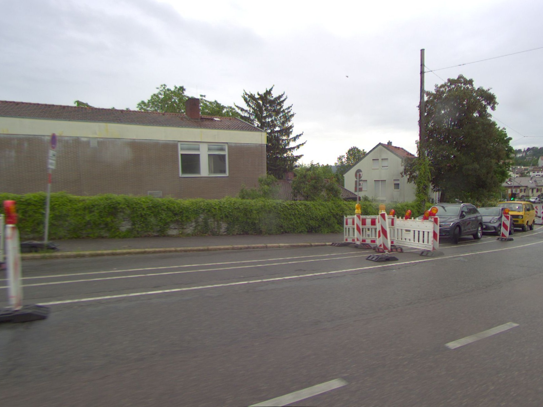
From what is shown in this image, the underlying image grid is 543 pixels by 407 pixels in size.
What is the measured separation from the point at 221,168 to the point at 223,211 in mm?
13319

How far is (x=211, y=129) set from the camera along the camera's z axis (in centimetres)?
2195

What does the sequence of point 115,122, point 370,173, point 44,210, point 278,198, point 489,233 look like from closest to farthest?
point 44,210
point 278,198
point 489,233
point 115,122
point 370,173

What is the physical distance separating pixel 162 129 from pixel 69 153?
507 cm

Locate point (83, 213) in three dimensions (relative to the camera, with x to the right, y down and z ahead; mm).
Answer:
(-5917, 307, 10716)

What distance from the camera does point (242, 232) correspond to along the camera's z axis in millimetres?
13005

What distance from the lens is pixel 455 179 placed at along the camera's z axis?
35686 mm

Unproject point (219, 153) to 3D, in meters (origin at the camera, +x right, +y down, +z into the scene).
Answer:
(-3.99, -3.66, 25.60)

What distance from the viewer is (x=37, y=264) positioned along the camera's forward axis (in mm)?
8172

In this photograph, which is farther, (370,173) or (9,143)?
(370,173)

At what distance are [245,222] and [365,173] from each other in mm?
35434

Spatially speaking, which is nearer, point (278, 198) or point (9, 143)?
point (278, 198)

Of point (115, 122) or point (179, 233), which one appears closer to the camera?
point (179, 233)

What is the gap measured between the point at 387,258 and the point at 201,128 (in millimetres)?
15992

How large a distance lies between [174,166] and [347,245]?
12.8m

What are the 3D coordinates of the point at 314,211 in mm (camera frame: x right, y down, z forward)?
(1926, 331, 14905)

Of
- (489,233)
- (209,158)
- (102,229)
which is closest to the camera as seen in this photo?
(102,229)

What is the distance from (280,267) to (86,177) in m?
12.3

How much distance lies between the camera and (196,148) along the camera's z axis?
21.7 m

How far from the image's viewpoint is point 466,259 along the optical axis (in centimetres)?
897

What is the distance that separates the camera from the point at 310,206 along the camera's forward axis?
584 inches

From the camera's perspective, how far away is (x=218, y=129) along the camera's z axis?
2222cm

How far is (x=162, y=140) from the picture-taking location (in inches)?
811
